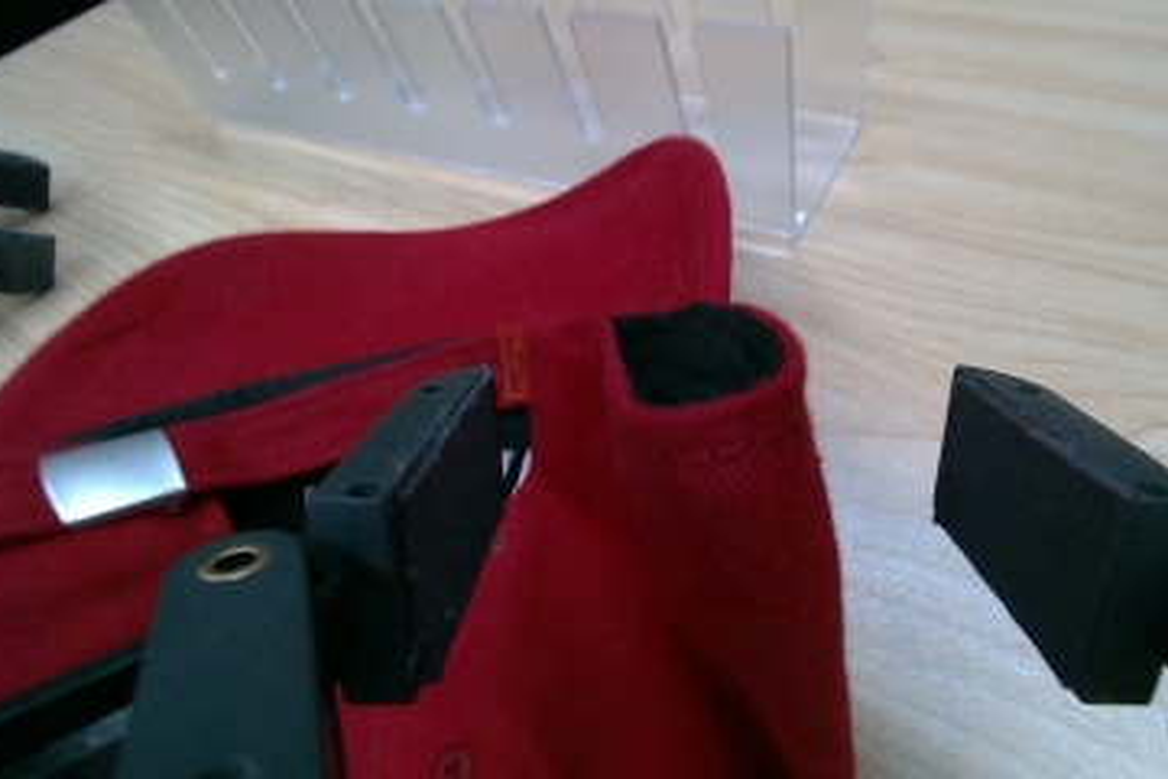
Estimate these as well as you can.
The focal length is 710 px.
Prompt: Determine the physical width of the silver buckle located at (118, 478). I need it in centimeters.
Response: 1.9cm

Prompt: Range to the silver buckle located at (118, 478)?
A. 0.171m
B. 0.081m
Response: A

